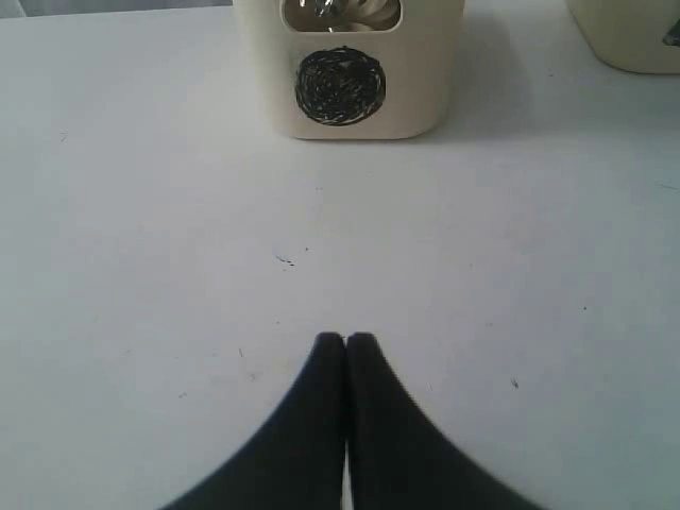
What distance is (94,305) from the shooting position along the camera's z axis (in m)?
0.312

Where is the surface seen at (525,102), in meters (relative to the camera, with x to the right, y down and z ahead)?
(0.163, -0.112, 0.457)

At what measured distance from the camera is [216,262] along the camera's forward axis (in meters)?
0.333

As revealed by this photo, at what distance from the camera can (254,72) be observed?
401 mm

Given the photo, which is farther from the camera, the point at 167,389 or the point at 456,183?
the point at 456,183

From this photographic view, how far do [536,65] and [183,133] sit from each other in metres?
0.335

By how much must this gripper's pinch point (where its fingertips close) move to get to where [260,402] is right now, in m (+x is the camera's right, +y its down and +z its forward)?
(-0.040, 0.052, 0.140)

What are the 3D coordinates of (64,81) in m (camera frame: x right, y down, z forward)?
(-0.276, -0.151, 0.532)

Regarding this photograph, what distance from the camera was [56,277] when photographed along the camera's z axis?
331mm

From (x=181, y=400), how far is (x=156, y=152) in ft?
0.777

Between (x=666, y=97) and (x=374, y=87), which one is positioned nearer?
(x=374, y=87)

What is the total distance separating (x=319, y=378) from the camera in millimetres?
93

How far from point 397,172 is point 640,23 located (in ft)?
0.828

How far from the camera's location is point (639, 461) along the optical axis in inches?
9.04

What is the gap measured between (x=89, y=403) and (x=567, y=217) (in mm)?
305

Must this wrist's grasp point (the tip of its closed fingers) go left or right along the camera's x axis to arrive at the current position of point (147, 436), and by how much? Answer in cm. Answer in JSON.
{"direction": "left", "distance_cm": 9.2}

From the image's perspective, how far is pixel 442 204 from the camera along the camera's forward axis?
14.39 inches

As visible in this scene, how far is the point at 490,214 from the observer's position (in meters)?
0.356

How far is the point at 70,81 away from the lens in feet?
1.743

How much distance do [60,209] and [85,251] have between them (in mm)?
57

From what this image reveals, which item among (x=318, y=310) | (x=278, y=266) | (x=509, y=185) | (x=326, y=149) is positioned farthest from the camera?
(x=326, y=149)

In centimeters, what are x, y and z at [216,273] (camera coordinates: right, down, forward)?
(-7.6, 2.6, 32.7)

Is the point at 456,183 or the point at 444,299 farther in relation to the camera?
the point at 456,183

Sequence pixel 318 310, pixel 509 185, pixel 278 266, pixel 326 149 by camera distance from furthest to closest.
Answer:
1. pixel 326 149
2. pixel 509 185
3. pixel 278 266
4. pixel 318 310

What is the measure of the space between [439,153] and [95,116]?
1.020 ft

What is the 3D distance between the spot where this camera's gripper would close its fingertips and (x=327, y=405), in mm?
35

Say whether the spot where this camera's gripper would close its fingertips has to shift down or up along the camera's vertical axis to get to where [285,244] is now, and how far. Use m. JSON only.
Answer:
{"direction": "up", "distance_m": 0.023}
